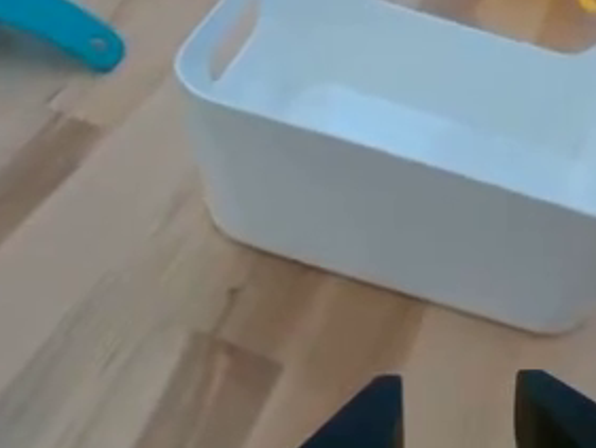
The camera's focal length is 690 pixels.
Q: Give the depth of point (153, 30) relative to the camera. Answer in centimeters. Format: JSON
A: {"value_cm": 45.6}
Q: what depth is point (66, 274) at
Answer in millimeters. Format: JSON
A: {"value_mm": 318}
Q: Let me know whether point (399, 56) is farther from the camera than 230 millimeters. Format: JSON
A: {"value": true}
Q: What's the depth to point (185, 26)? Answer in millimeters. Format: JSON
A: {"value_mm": 463}
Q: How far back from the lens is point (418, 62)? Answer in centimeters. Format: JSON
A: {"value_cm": 38.2}
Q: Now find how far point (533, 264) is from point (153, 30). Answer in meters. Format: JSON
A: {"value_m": 0.295}
